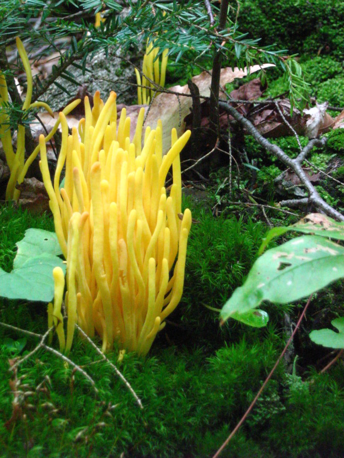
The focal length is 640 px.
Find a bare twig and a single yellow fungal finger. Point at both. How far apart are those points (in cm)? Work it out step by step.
Bare twig: at (112, 366), depth ~ 21.9 cm
Single yellow fungal finger: at (58, 304), depth ~ 21.4 cm
Offset in the image plane ~ 2.8 cm
Depth offset = 21.9 - 21.4 = 0.5 cm
Straight-line distance = sqrt(offset in the image plane**2 + depth offset**2) = sqrt(2.8**2 + 0.5**2) = 2.8 cm
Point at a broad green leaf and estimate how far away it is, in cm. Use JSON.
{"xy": [36, 246], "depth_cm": 25.5}
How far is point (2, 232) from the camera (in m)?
0.27
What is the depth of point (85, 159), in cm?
24.7
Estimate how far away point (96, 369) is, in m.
0.22
